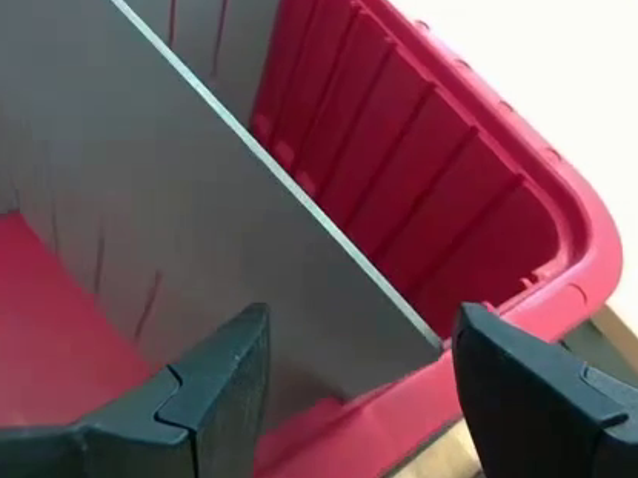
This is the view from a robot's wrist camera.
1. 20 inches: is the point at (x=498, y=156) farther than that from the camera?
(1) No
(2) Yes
(1)
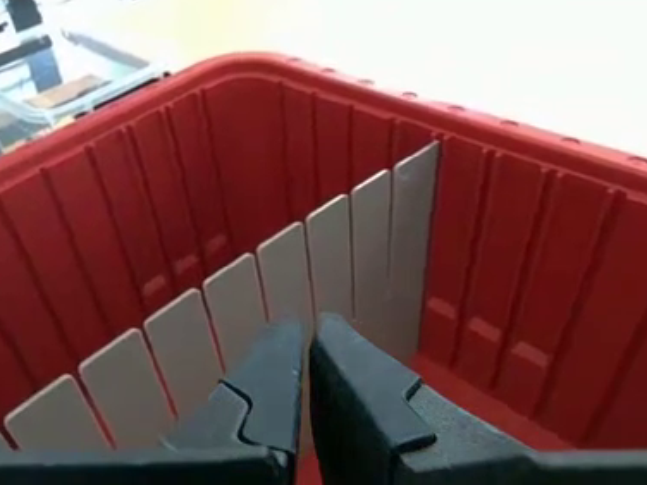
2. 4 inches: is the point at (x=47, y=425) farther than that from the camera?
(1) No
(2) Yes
(2)
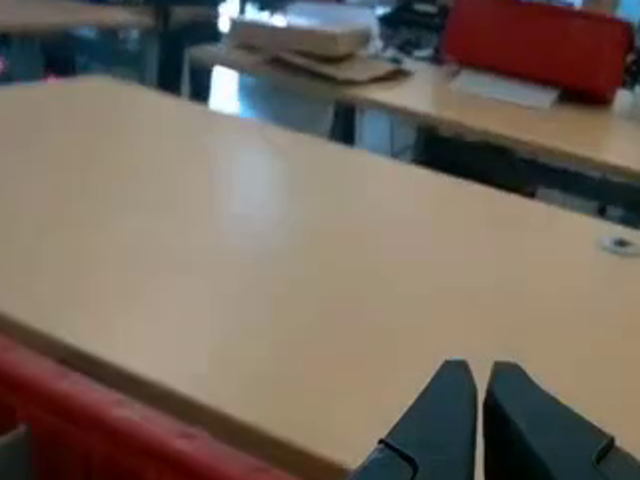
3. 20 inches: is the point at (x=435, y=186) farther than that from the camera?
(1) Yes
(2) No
(1)
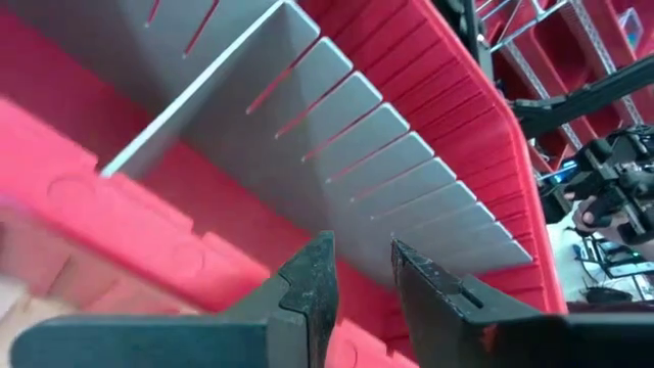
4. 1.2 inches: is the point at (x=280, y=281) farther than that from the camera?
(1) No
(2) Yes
(2)
